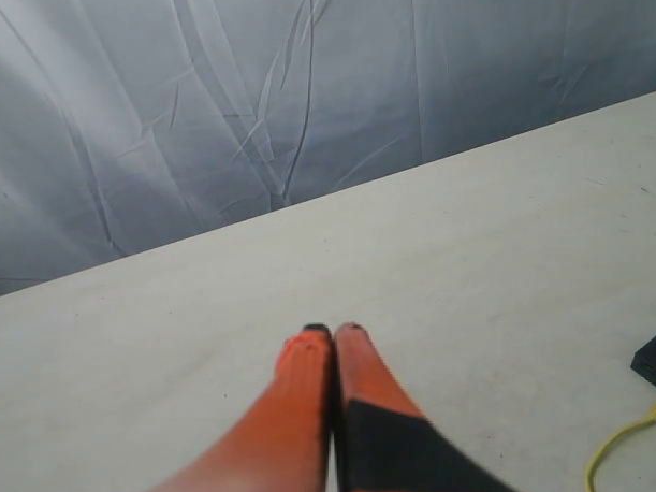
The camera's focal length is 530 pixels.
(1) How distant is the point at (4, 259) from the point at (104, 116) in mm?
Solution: 263
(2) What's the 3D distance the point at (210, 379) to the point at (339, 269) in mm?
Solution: 191
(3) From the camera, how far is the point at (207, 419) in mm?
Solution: 513
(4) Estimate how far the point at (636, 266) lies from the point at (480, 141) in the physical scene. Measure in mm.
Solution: 421
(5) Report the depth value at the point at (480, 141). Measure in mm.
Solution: 928
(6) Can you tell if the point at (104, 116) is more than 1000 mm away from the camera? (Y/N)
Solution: N
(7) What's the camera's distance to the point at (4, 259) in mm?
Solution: 777
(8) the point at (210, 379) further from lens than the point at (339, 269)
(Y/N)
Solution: N
